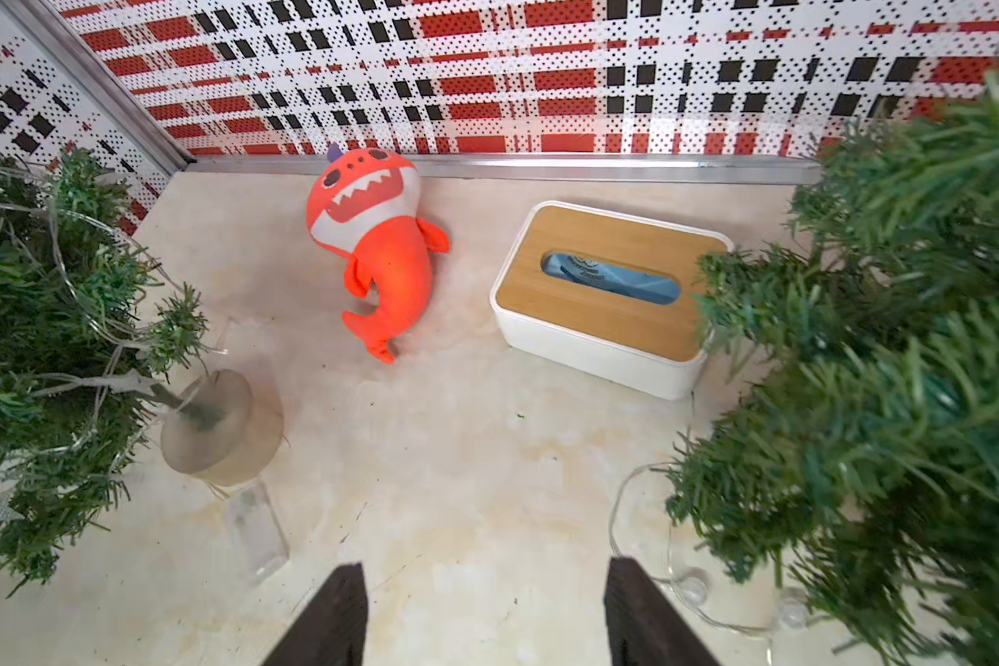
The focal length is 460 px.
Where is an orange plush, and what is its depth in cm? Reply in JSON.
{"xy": [362, 203], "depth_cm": 45.8}
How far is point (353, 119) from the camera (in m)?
0.64
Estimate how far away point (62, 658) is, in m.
0.40
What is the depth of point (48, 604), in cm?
43.1
